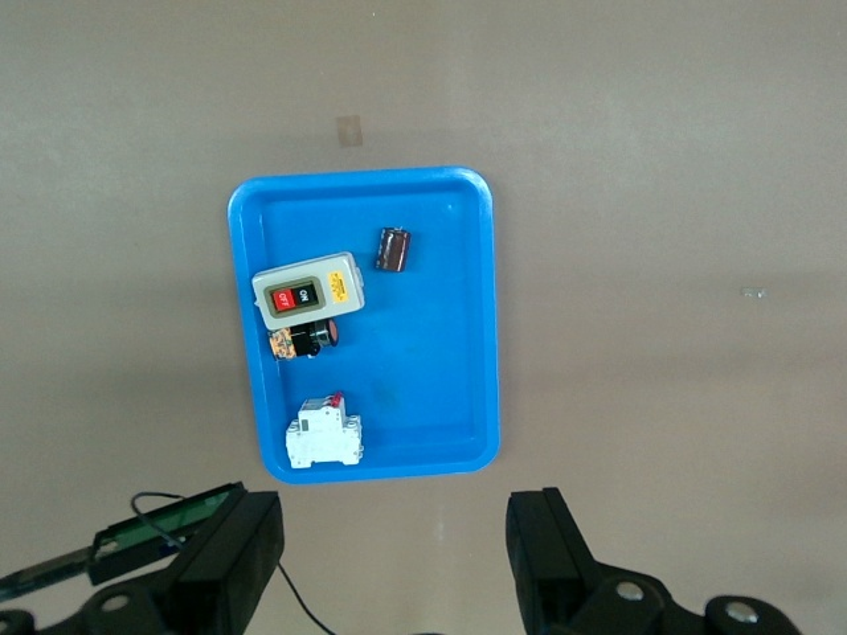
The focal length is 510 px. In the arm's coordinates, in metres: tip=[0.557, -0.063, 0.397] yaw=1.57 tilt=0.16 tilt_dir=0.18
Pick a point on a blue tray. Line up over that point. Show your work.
Blue tray: at (413, 360)
Spot straight below the gripper: (406, 291)
Gap right in the picture ≈ 0.005 m
Gap up in the picture ≈ -0.078 m
Picture right, in the arm's axes = (cos(yaw), sin(yaw)) = (cos(1.57), sin(1.57)) = (0.001, 1.000)
Picture up, in the arm's axes = (-sin(yaw), cos(yaw)) = (-1.000, 0.001)
Move = gap right × picture right + gap up × picture up = 0.005 × (0.001, 1.000) + (-0.078) × (-1.000, 0.001) = (0.078, 0.005) m
Target = tip + move = (0.557, -0.063) + (0.078, 0.005) = (0.635, -0.058) m
Length of the move = √(0.078² + 0.005²) = 0.078 m
Lined up before the move (within 0.02 m)? 0.078 ≥ 0.02, so no
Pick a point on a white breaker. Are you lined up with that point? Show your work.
White breaker: at (322, 435)
Spot straight below the gripper: (406, 291)
Gap right in the picture ≈ -0.095 m
Gap up in the picture ≈ -0.147 m
Picture right, in the arm's axes = (cos(yaw), sin(yaw)) = (cos(1.57), sin(1.57)) = (0.001, 1.000)
Picture up, in the arm's axes = (-sin(yaw), cos(yaw)) = (-1.000, 0.001)
Move = gap right × picture right + gap up × picture up = -0.095 × (0.001, 1.000) + (-0.147) × (-1.000, 0.001) = (0.147, -0.095) m
Target = tip + move = (0.557, -0.063) + (0.147, -0.095) = (0.704, -0.158) m
Length of the move = √(0.147² + (-0.095)²) = 0.175 m
Lined up (within 0.02 m)? 0.175 ≥ 0.02, so no
